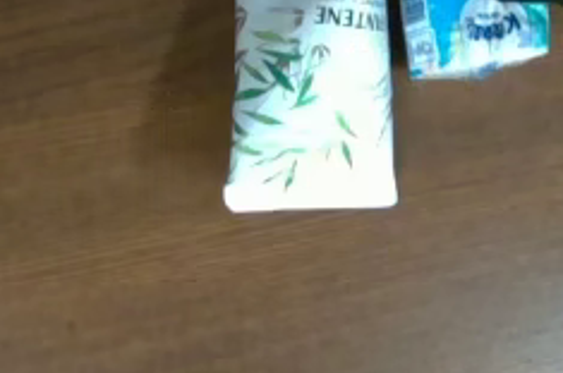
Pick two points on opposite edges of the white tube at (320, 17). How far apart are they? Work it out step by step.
True size ≈ 5.4 cm
Edges: (235, 17), (384, 17)
Size in pixels = 384 − 235 = 149 px
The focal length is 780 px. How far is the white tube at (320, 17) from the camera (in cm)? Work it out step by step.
Depth = focal length × true size / size in pixels = 780 × 5.4 / 149 = 28.3 cm
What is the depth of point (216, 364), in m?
0.307
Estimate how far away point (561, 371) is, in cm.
34.0
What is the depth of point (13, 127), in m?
0.282
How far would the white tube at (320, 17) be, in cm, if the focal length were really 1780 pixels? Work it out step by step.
Depth = focal length × true size / size in pixels = 1780 × 5.4 / 149 = 64.5 cm
